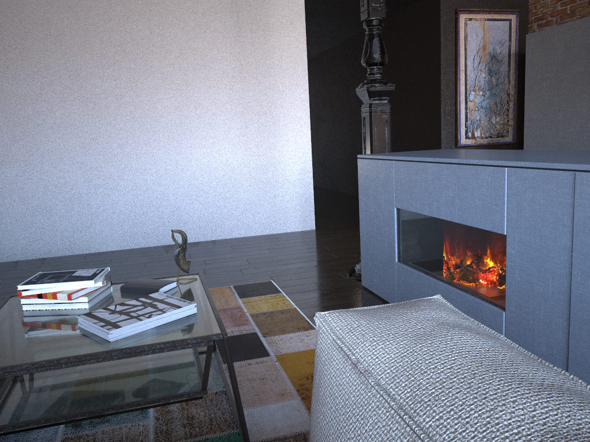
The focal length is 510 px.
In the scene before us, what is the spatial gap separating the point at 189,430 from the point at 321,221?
4.23 metres

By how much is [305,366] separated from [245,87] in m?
3.46

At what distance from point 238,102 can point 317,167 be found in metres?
5.02

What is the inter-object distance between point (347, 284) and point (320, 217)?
9.26 feet

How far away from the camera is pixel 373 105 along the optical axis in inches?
130

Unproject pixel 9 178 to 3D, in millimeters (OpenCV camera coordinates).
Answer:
(-2526, -404, 4521)

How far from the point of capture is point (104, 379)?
5.64ft

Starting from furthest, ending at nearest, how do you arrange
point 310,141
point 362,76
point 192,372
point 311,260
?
point 362,76, point 310,141, point 311,260, point 192,372

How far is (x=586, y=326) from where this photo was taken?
1553 mm

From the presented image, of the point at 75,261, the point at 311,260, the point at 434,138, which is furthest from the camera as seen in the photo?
the point at 434,138

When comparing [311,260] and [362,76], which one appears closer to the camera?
[311,260]

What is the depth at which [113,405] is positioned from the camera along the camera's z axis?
4.90 feet

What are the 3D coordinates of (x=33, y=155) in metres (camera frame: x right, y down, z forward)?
(-2.33, -0.62, 4.55)

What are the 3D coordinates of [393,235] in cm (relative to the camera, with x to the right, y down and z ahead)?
(53, 6, 276)

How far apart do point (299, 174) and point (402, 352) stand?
457 centimetres

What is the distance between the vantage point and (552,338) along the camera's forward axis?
170 cm

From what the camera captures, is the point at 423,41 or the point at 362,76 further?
the point at 362,76

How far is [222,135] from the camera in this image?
4.98 m

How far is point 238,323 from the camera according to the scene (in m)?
2.71

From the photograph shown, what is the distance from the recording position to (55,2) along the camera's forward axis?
442cm

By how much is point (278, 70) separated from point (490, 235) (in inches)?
140

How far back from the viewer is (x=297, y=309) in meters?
2.88
